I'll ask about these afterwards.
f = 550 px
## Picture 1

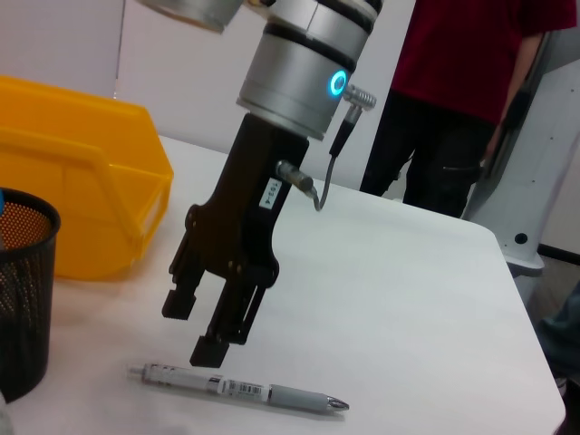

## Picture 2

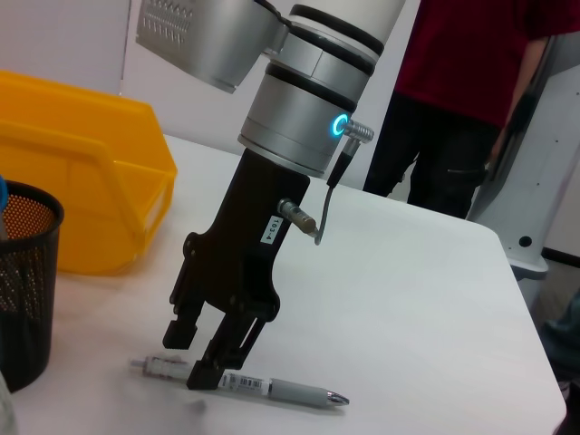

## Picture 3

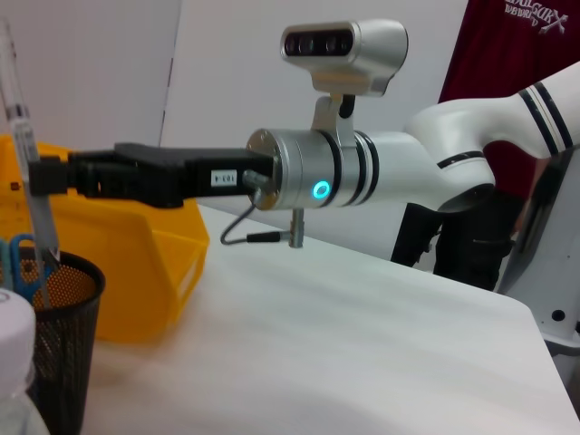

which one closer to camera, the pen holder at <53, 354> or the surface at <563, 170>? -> the pen holder at <53, 354>
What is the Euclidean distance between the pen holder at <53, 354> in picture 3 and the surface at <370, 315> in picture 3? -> approximately 39.2cm
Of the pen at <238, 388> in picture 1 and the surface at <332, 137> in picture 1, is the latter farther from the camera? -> yes
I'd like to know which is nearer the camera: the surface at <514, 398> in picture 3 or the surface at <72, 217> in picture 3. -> the surface at <72, 217> in picture 3
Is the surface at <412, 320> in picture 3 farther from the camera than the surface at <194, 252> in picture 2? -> yes
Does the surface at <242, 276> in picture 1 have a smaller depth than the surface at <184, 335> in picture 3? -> yes
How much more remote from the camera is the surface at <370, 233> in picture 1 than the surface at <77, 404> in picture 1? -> approximately 34.4cm
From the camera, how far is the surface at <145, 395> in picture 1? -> approximately 35.5cm
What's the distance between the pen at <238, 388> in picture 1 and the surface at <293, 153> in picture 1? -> approximately 16.7cm
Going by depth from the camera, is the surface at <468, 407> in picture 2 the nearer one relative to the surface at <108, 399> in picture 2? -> no
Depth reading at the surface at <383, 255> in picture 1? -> approximately 63.1cm
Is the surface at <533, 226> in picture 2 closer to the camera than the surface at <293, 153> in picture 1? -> no
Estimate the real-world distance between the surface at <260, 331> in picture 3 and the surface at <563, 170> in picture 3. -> approximately 172.2cm
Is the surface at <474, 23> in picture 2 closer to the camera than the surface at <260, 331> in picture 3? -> no
